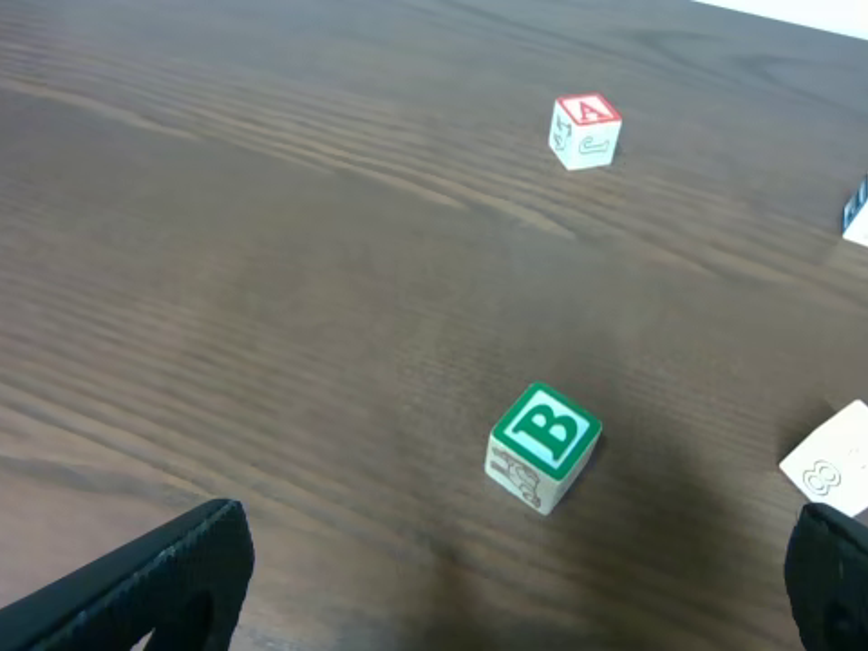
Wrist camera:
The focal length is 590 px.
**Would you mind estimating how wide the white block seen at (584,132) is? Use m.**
0.039 metres

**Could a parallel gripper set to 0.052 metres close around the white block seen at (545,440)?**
yes

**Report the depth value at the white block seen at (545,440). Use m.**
0.201 metres

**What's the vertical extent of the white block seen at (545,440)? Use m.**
0.031 metres

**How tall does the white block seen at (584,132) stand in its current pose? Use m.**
0.030 metres

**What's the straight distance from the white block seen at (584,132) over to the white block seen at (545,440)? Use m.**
0.197 metres

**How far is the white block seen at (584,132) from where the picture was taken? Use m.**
0.329 metres

